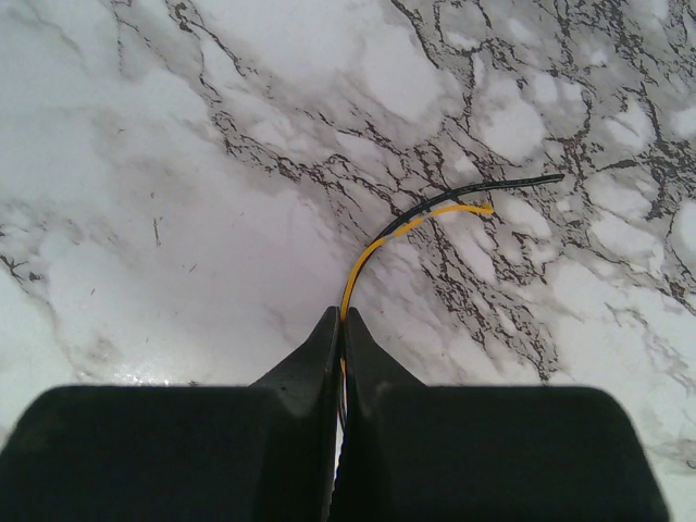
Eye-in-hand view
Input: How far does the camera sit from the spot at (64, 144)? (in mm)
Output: The camera is 140 mm from the spot at (64, 144).
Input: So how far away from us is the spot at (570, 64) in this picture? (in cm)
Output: I'd estimate 14.9 cm.
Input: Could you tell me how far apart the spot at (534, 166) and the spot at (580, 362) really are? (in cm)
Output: Roughly 7.6 cm in a straight line.
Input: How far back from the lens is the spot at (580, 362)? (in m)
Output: Close to 0.161 m.
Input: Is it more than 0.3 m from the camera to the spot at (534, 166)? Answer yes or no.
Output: No
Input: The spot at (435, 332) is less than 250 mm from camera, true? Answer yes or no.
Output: Yes
